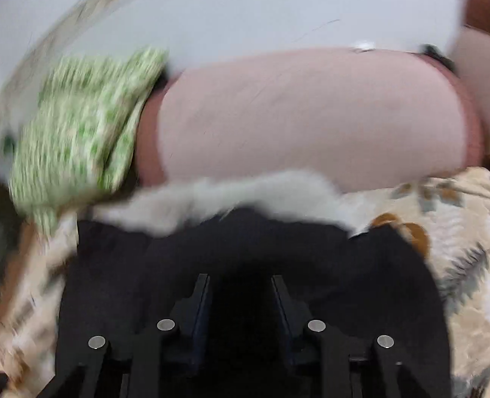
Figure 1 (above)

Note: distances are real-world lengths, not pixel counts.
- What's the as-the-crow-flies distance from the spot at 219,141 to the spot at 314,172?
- 177 mm.
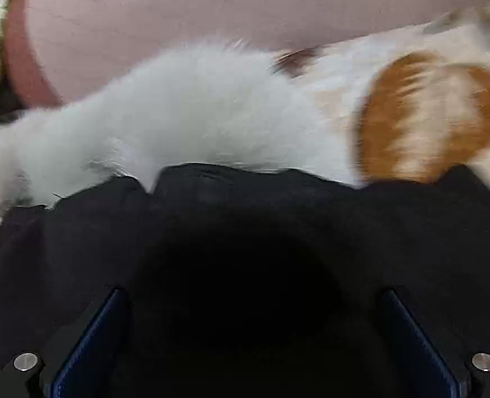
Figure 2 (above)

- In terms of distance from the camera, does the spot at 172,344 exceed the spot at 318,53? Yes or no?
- No.
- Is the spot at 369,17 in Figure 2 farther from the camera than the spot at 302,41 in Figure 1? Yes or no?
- No.
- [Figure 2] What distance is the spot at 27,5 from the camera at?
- 336 mm.
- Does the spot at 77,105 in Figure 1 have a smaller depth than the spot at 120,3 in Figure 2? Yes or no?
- No.
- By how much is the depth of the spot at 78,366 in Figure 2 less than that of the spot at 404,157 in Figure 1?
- 284 mm.
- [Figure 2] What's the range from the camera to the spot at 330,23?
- 301 mm.
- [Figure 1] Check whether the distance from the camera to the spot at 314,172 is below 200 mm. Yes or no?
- No.
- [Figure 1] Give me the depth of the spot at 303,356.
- 59 mm.
